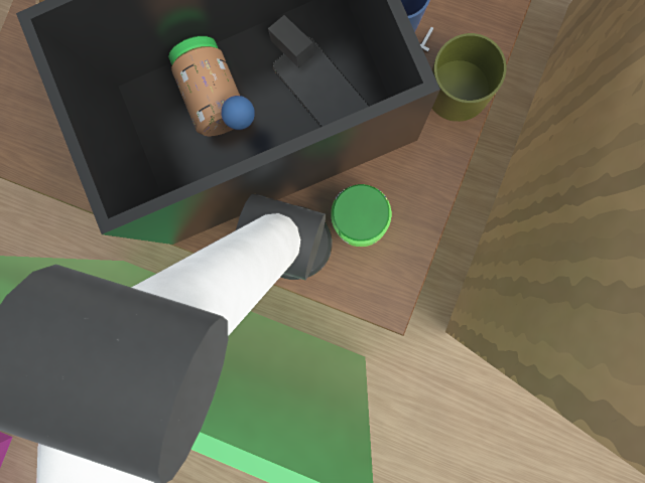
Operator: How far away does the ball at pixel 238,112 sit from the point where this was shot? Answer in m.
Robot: The ball at pixel 238,112 appears at a camera distance of 0.692 metres.
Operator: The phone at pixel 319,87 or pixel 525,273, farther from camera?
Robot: In terms of distance to the camera, between the phone at pixel 319,87 and pixel 525,273 the larger belongs to pixel 525,273.
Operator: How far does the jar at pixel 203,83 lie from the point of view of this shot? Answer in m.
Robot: The image puts the jar at pixel 203,83 at a depth of 0.726 metres.
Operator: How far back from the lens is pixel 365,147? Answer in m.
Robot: The depth of pixel 365,147 is 0.684 metres.
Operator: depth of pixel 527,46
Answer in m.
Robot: Pixel 527,46 has a depth from the camera of 1.547 metres.
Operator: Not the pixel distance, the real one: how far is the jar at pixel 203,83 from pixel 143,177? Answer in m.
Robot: Measured in 3D, the distance from the jar at pixel 203,83 to pixel 143,177 is 0.151 metres.
